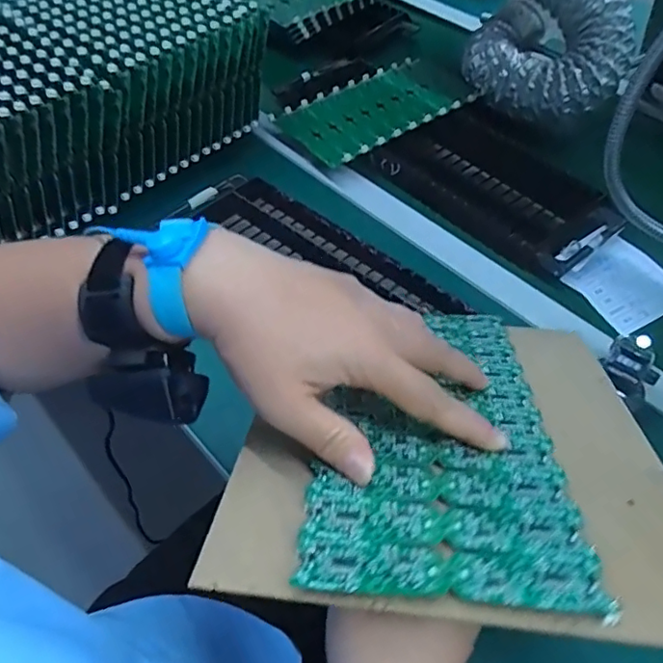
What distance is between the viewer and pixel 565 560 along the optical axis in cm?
23.4

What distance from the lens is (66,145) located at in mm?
515

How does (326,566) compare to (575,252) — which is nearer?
(326,566)

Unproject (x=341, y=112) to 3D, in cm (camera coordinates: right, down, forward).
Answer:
(1.2, -27.1, 69.2)

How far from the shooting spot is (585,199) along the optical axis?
61.1 cm

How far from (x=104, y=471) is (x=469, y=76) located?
3.058 ft

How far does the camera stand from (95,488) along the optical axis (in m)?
1.080

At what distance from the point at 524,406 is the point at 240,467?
16.9 cm

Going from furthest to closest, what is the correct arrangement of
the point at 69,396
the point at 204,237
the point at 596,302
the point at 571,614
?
1. the point at 69,396
2. the point at 596,302
3. the point at 204,237
4. the point at 571,614

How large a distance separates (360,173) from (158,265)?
425mm

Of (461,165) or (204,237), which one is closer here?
(204,237)

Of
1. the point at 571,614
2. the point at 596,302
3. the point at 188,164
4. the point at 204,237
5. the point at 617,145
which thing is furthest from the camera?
the point at 188,164

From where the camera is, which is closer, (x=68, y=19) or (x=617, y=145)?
(x=617, y=145)

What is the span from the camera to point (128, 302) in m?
0.288

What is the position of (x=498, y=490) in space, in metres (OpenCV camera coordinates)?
(0.081, 0.077, 0.271)

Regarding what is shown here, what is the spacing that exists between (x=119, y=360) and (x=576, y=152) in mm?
624

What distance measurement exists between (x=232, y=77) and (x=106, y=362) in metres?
0.408

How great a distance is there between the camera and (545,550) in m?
0.239

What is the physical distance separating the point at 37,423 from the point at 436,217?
32.10 inches

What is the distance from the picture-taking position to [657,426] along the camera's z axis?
45.4 cm

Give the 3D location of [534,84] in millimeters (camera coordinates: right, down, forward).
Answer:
(247, -301, 682)

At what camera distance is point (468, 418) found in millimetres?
287

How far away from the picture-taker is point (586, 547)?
23.9 cm
